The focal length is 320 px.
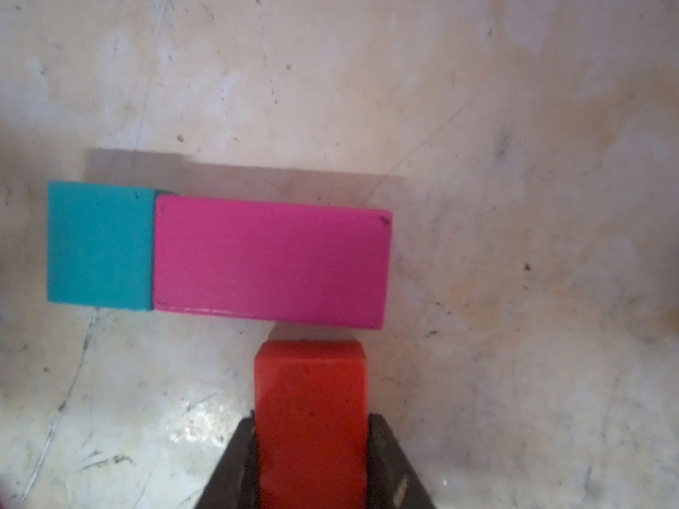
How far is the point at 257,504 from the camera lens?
3.20 inches

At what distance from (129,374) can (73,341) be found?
0.02 meters

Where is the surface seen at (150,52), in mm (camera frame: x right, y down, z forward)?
(-55, -55, 90)

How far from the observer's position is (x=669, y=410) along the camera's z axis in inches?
4.06

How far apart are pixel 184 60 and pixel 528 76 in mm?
96

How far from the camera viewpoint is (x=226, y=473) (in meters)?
0.07

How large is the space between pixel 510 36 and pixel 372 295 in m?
0.08

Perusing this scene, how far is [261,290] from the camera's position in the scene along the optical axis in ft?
0.26

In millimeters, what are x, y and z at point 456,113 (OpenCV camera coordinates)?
(32, -37, 95)

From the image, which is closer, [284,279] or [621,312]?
[284,279]

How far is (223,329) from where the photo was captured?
95 millimetres

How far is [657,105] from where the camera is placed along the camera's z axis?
0.321 ft

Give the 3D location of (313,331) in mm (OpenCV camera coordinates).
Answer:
(-8, 22, 97)

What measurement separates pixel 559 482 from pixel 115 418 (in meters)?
0.14

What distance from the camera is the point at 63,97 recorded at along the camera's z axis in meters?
0.09

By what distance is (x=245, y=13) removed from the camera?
3.56 inches

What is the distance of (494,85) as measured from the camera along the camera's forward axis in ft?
0.31

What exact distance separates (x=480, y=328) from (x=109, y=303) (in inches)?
4.08

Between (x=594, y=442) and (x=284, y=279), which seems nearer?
(x=284, y=279)

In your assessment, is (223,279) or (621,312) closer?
(223,279)

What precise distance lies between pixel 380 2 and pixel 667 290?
0.11 meters
